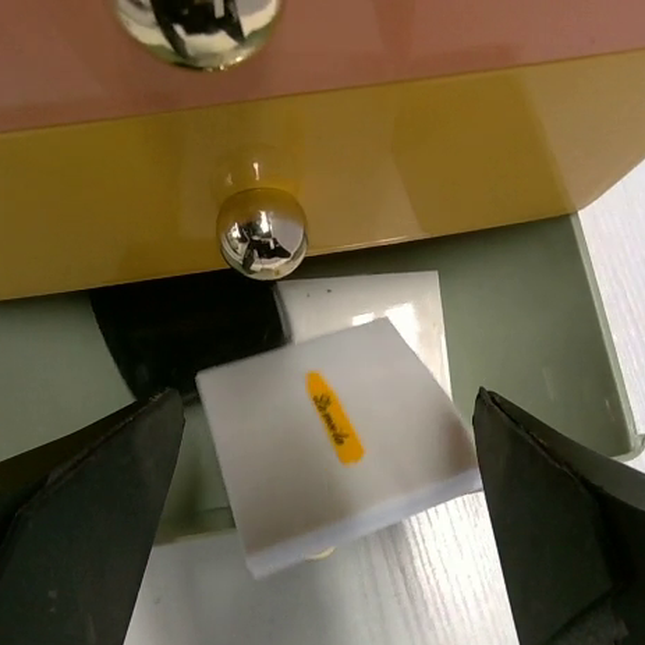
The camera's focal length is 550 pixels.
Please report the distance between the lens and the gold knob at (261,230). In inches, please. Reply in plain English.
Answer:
The gold knob at (261,230) lies at roughly 5.0in from the camera.
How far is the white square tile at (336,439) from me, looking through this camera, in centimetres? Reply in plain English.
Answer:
From the lens, the white square tile at (336,439) is about 16.6cm away.
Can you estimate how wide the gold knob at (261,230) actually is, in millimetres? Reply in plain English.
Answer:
The gold knob at (261,230) has a width of 22mm.
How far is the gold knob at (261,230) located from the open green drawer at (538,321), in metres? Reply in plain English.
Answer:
Taking depth into account, the gold knob at (261,230) and the open green drawer at (538,321) are 0.109m apart.
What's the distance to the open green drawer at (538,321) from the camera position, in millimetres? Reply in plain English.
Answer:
Looking through the camera, the open green drawer at (538,321) is about 191mm away.
